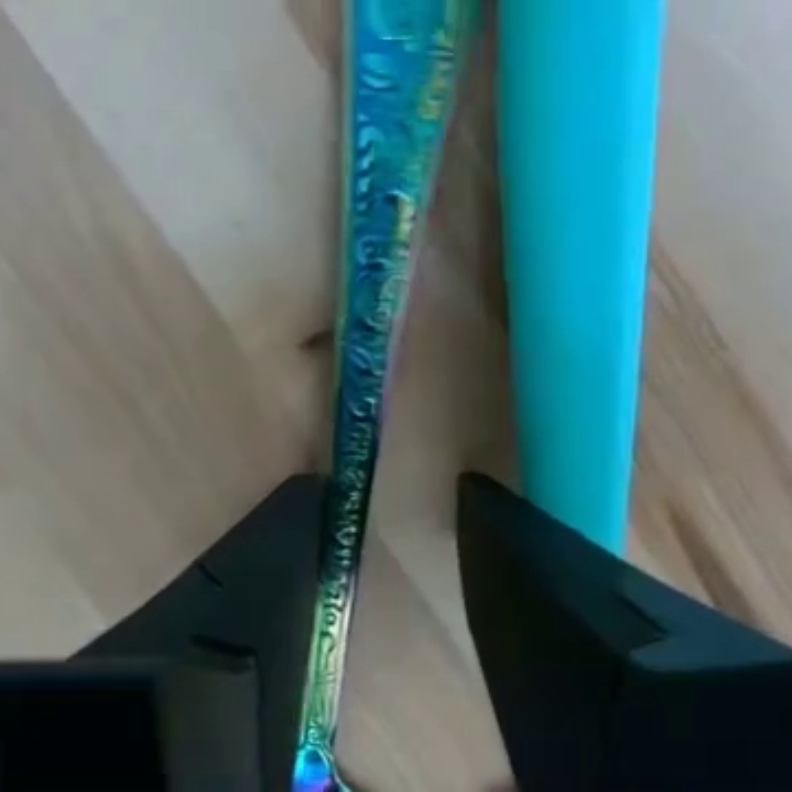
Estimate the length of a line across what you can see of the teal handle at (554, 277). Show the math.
Real size ≈ 1.6 cm
Edge pixels: (507, 277), (643, 277)
Size in pixels = 643 - 507 = 136 px
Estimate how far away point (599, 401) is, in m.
0.09
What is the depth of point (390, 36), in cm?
8.6
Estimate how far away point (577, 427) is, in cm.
8.9
